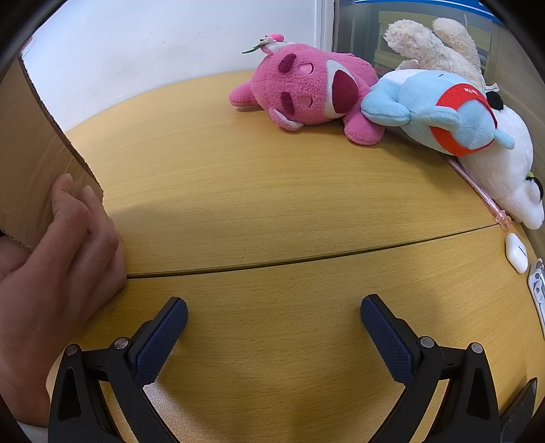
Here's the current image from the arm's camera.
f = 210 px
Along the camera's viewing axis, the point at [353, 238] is 0.138 meters out.
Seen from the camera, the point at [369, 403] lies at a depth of 0.075 meters.
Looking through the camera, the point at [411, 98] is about 0.138 meters away.
